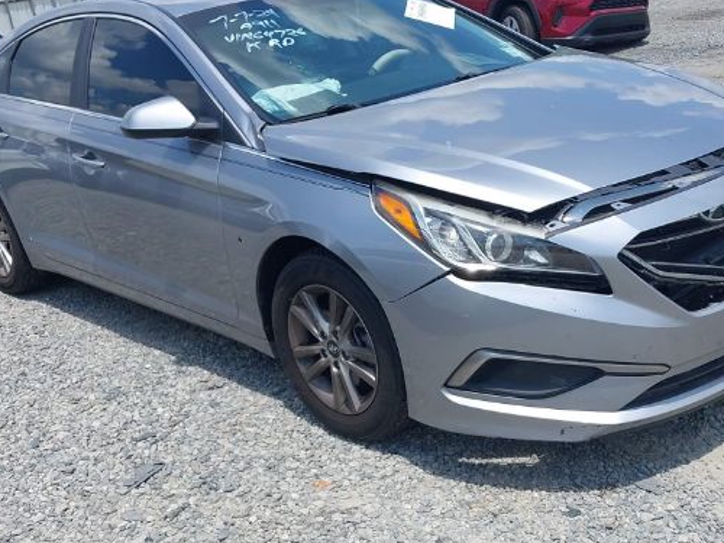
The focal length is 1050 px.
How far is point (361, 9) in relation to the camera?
5.18 meters

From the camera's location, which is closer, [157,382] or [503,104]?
[503,104]

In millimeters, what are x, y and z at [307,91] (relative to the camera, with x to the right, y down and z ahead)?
(-236, -779, 4540)

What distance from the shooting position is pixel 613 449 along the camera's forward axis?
3.91 m

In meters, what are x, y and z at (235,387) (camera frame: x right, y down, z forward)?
(-0.59, 0.54, 4.88)

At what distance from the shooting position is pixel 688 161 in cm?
372

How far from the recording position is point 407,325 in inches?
144

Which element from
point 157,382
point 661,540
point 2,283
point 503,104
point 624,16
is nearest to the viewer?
point 661,540

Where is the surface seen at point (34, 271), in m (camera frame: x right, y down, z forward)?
(-2.02, 0.00, 6.44)

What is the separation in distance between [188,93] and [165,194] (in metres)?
0.47

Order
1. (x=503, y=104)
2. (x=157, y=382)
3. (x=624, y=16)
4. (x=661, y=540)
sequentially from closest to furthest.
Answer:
(x=661, y=540) < (x=503, y=104) < (x=157, y=382) < (x=624, y=16)

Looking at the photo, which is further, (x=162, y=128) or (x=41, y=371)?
(x=41, y=371)

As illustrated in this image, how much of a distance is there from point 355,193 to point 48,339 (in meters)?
2.76

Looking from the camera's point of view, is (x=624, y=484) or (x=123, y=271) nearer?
(x=624, y=484)

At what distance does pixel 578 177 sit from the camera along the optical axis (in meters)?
3.55

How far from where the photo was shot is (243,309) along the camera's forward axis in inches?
176

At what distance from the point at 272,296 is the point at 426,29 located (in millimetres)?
1729

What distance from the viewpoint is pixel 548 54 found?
532cm

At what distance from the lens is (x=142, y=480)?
4.20 meters

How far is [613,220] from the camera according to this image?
345 cm

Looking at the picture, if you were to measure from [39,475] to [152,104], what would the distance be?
1630 millimetres

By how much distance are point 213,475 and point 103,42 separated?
7.96ft

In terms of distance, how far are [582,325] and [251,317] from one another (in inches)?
62.5
